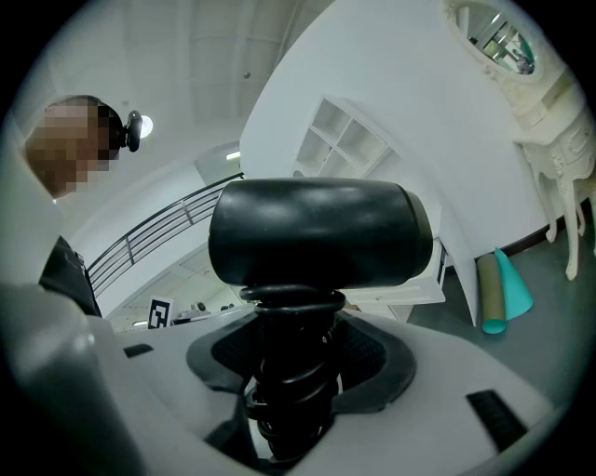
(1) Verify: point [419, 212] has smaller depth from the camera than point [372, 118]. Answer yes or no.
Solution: Yes
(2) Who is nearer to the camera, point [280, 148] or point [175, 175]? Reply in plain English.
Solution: Point [280, 148] is closest.
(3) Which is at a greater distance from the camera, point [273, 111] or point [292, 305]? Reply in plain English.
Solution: Point [273, 111], I'd say.
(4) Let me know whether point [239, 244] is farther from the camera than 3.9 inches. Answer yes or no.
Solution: No
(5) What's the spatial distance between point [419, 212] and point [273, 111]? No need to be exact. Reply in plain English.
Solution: Roughly 86 inches.
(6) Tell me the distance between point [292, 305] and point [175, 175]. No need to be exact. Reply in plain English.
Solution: Looks like 178 inches.
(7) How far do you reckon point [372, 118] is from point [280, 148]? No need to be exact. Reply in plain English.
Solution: Around 51 inches, point to point.
